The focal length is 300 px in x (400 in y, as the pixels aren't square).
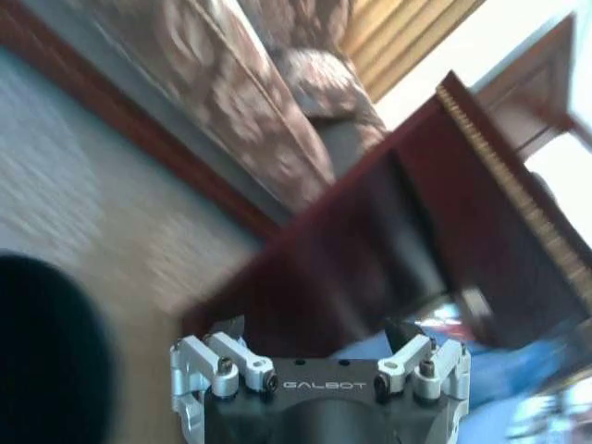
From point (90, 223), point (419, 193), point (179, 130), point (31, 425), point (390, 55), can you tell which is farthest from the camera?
point (390, 55)

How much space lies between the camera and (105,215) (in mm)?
766

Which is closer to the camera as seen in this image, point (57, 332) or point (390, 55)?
point (57, 332)

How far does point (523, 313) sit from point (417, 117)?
0.35 m

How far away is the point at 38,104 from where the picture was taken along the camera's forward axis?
728 mm

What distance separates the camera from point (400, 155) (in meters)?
0.66

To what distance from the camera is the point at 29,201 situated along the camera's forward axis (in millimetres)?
621

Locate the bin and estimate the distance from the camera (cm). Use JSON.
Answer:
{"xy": [46, 357], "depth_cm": 38.9}

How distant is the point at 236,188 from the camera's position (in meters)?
1.10

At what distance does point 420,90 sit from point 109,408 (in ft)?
9.41

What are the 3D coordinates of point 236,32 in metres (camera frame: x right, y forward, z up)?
(-0.161, 0.758, 0.363)

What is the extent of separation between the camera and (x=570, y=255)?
1.527 feet

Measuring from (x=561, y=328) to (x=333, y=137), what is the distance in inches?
40.10

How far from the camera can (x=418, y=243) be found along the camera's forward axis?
588mm

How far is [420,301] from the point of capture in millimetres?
558

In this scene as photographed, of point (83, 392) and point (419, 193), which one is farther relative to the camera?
point (419, 193)

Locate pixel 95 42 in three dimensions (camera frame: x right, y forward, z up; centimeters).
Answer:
(-46.1, 67.4, 30.8)

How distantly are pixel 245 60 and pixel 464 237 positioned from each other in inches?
23.77
